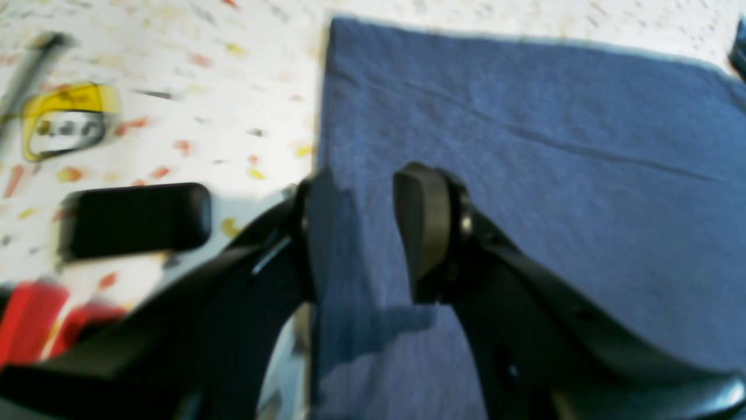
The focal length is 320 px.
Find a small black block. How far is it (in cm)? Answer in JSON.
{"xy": [134, 218], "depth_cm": 17.5}
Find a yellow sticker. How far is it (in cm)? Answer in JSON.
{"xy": [67, 120], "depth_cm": 19.1}
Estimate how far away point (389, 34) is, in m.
0.246
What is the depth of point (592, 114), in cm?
24.3
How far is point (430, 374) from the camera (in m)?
0.174
